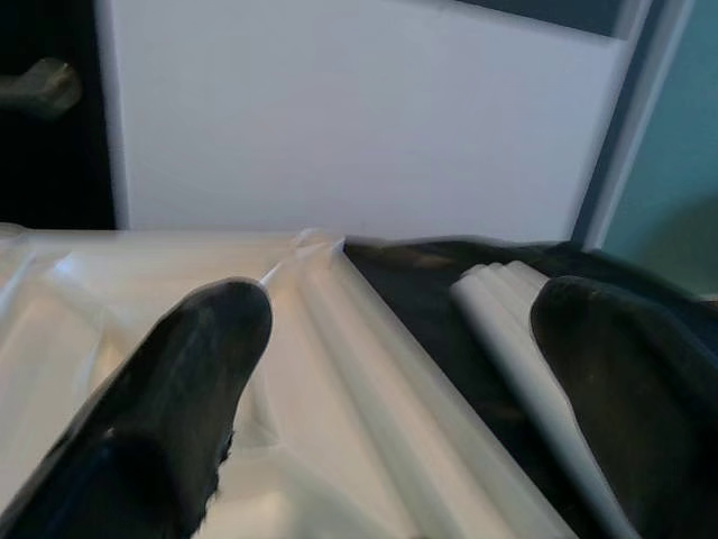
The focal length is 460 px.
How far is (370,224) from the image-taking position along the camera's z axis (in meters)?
0.735

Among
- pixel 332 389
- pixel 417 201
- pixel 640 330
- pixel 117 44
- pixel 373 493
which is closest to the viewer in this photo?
pixel 640 330

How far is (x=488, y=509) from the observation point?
0.775 feet

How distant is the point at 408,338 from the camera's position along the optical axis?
41.8cm

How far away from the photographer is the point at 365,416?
1.000 ft

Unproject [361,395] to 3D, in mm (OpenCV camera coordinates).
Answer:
(-3, 90, 320)

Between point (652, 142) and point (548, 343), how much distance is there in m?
0.978

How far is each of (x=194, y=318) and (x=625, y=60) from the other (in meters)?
0.944

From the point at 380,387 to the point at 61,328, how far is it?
0.822 feet

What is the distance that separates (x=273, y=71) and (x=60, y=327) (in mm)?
410

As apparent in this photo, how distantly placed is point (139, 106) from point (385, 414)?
1.621ft

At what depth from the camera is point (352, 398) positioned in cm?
32.2

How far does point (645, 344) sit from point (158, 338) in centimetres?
7.4

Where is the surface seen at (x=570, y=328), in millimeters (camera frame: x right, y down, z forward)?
(41, 12, 91)

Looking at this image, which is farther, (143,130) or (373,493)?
(143,130)

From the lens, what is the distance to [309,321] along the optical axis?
1.371 feet

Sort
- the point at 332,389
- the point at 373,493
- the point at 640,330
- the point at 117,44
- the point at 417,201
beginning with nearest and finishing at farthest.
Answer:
the point at 640,330, the point at 373,493, the point at 332,389, the point at 117,44, the point at 417,201

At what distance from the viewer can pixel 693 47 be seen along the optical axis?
0.835 meters

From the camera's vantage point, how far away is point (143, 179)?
1.952 feet

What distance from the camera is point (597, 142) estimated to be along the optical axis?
0.834 m

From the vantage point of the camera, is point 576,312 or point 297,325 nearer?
point 576,312

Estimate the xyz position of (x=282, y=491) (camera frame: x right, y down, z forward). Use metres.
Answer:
(-0.044, 0.118, 0.239)

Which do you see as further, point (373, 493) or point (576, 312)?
point (373, 493)
